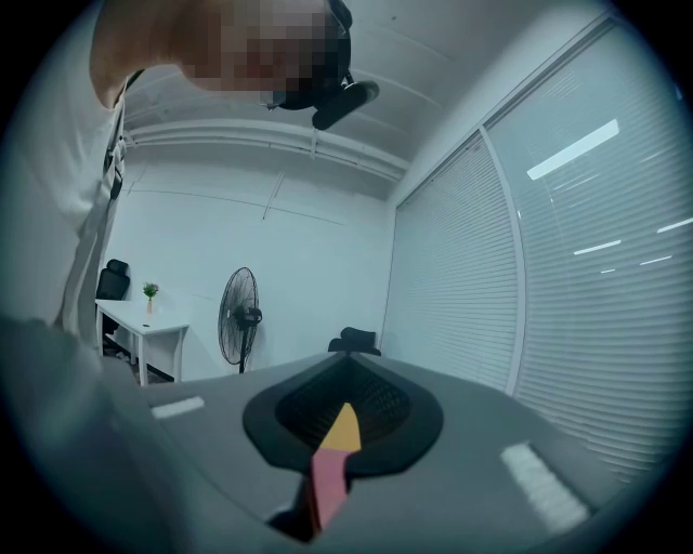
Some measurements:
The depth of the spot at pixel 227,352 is 1.218 meters.
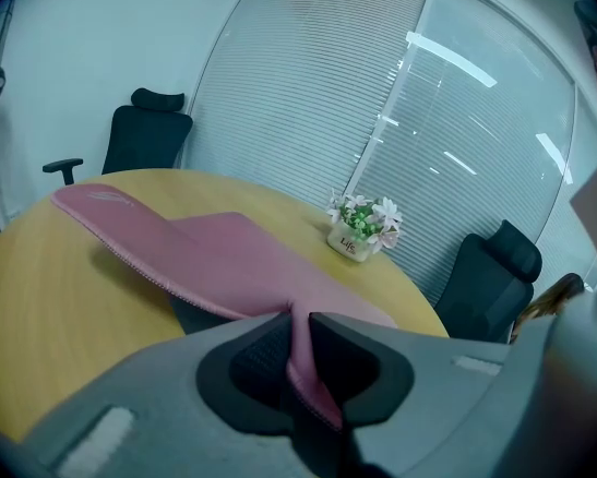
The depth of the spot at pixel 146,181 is 0.357 meters.
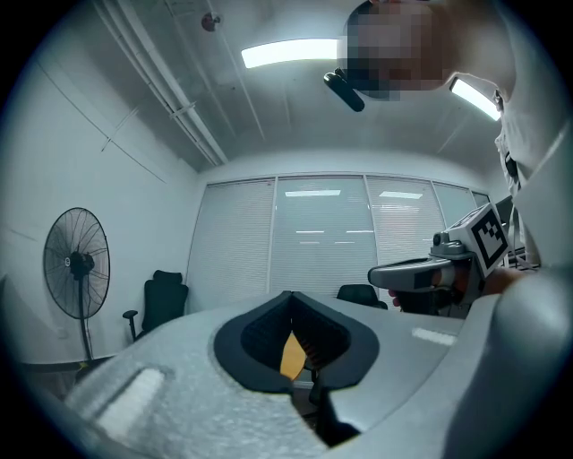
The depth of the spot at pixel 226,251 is 1.477 meters.
